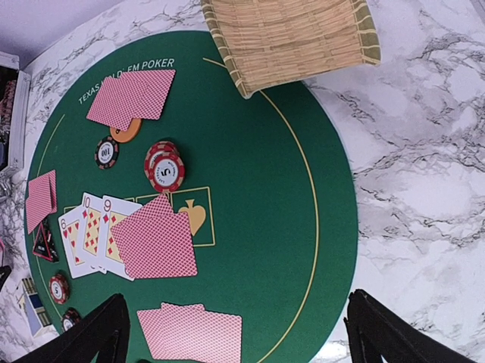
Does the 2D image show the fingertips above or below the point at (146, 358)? In the 2D image, the fingertips are above the point at (146, 358).
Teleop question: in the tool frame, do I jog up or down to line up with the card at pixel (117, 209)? Go down.
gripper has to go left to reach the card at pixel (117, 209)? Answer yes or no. Yes.
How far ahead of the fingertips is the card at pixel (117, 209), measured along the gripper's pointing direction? 17.3 cm from the fingertips.
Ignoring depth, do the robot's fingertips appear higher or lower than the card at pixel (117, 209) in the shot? In the shot, the robot's fingertips appear lower than the card at pixel (117, 209).
